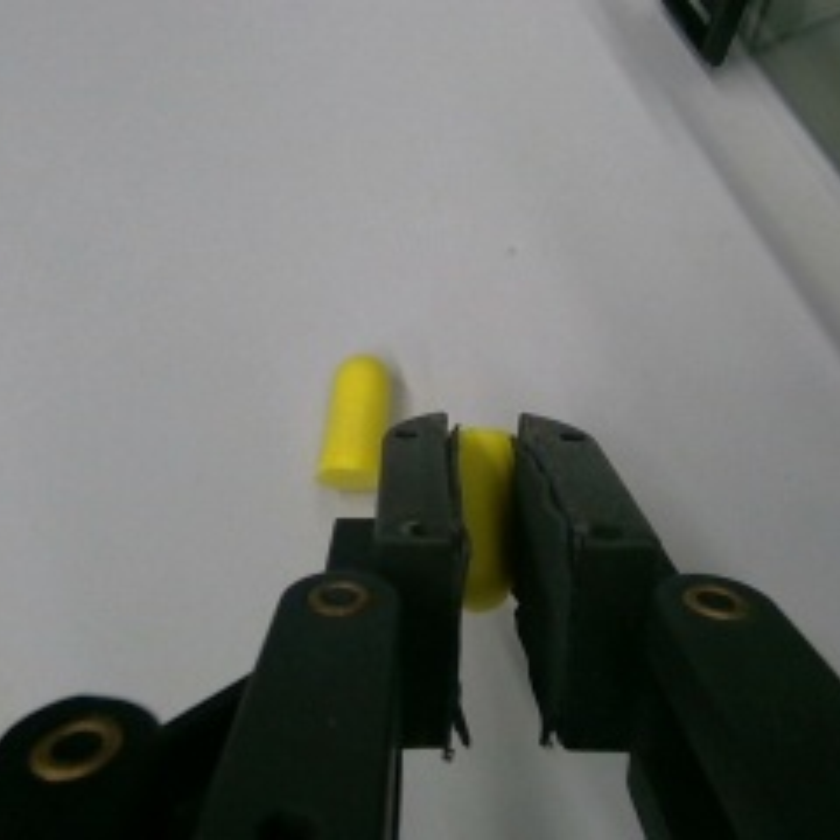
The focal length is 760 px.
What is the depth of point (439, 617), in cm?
7.4
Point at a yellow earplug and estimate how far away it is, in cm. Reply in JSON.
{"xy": [358, 425], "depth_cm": 13.3}
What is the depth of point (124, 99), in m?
0.189
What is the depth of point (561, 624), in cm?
7.4
